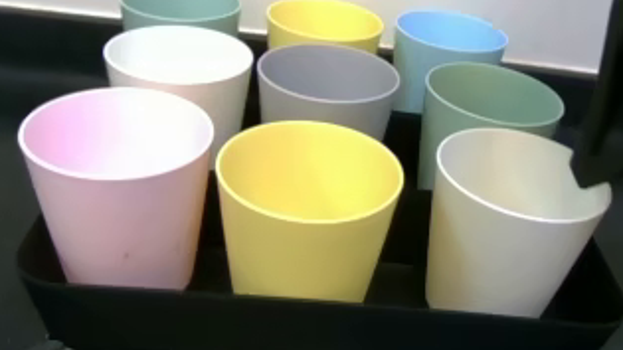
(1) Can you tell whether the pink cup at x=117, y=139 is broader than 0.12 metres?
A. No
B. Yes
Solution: A
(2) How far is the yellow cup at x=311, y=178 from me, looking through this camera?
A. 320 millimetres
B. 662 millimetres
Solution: A
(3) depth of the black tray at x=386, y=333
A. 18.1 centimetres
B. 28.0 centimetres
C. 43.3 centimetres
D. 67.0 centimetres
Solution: B
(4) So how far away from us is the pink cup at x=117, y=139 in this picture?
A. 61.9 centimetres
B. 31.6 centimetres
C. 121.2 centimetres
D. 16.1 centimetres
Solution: B
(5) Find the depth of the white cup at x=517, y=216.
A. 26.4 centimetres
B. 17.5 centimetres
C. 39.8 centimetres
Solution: A
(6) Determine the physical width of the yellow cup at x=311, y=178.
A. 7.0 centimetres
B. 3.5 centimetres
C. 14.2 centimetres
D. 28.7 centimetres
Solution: A
